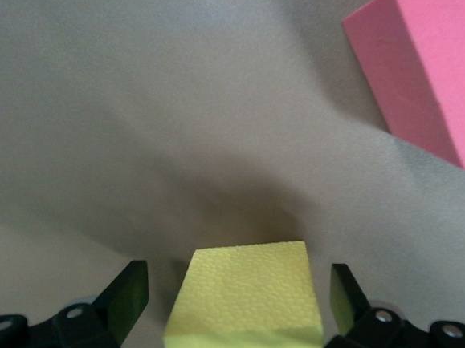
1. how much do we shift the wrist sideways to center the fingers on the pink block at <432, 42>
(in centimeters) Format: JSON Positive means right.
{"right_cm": 5.9}
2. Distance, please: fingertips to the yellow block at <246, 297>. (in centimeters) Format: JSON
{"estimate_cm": 3.9}
